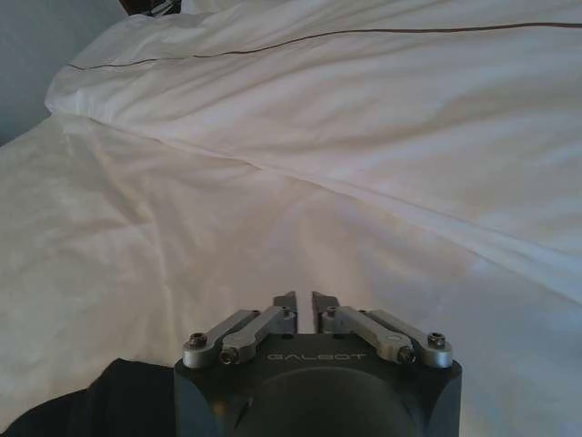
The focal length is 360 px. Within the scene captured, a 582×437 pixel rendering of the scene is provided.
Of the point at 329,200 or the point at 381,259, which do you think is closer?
the point at 381,259

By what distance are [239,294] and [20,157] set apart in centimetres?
93.9

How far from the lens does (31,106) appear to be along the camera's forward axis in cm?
274.4

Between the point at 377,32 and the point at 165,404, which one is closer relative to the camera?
the point at 165,404

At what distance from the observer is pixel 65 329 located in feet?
1.33

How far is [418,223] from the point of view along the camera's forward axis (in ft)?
0.94

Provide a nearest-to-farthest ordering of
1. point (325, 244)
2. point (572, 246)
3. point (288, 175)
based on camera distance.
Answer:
point (572, 246), point (325, 244), point (288, 175)

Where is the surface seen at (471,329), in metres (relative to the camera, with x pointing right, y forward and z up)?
(0.118, 0.225, -0.069)

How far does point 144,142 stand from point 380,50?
0.48m

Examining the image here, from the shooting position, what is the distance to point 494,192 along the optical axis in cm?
23.4

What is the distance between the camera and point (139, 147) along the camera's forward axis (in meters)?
0.66

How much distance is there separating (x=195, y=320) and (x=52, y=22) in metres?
3.29

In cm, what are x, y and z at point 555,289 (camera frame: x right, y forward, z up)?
(16.5, 21.6, -4.2)

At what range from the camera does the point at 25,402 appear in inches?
14.09

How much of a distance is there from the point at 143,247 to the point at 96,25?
10.451ft

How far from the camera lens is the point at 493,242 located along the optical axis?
23.9 centimetres

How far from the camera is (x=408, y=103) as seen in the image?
296mm

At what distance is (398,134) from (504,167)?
0.275 ft

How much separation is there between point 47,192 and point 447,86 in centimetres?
68.5

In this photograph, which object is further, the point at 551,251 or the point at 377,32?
the point at 377,32

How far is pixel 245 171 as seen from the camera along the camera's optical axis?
46.4cm

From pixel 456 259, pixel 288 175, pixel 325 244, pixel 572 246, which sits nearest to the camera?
pixel 572 246

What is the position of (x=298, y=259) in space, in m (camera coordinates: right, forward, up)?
(0.011, 0.321, -0.035)
